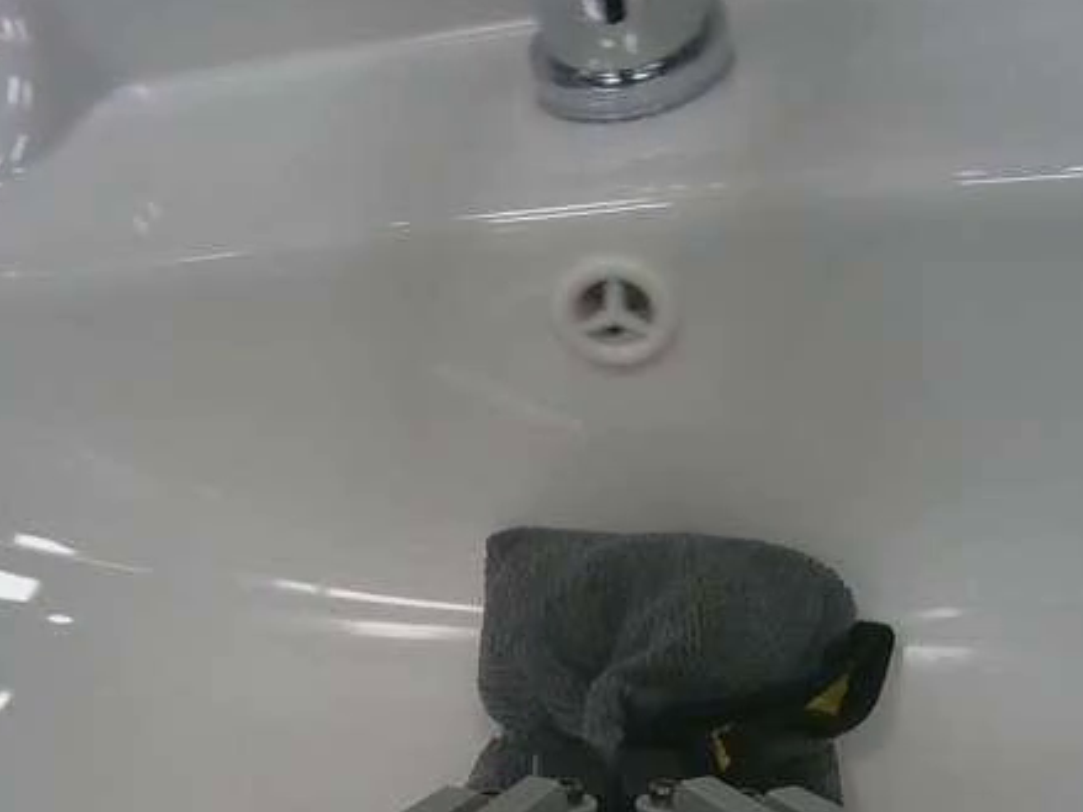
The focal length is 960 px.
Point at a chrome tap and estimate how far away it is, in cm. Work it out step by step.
Position in the image: (630, 43)
Edges: (539, 33), (726, 33)
Size in pixels = 726 - 539 = 187 px
Actual size ≈ 4.2 cm
Distance = focal length * actual size / size in pixels = 960 * 4.2 / 187 = 21.6 cm
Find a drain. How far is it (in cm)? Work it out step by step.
Position in the image: (613, 314)
Edges: (572, 270), (656, 354)
Size in pixels = sqrt((656 - 572)^2 + (354 - 270)^2) = 119 px
Actual size ≈ 2.6 cm
Distance = focal length * actual size / size in pixels = 960 * 2.6 / 119 = 21.0 cm
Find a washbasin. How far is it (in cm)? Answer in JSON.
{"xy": [168, 408], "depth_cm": 25.6}
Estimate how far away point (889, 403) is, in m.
0.212
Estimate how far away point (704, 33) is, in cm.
21.2
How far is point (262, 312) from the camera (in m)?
0.234
